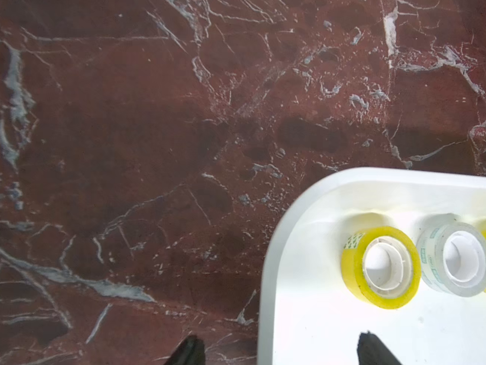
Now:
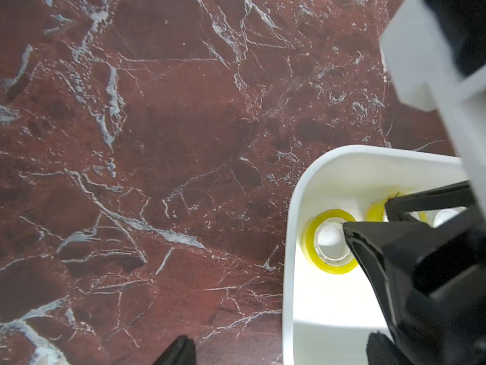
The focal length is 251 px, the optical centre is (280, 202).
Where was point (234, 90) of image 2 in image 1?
[192, 80]
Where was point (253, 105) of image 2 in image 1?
[219, 101]
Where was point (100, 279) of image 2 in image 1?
[3, 358]
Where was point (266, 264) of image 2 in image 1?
[240, 317]
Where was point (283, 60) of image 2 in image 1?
[259, 38]
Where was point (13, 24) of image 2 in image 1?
out of view
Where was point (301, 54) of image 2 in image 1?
[282, 31]
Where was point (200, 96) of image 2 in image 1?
[145, 89]
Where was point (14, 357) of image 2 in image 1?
out of view
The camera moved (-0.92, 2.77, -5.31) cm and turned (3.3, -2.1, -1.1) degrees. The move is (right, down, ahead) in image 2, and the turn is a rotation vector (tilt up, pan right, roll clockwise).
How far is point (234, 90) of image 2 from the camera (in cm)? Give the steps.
Same point in image 1: (192, 80)
Lens distortion: small, but non-square pixels can throw off triangulation
Depth ≈ 22.8 cm
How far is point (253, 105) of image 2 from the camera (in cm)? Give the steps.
Same point in image 1: (219, 101)
Lens distortion: small, but non-square pixels can throw off triangulation
Depth ≈ 22.8 cm
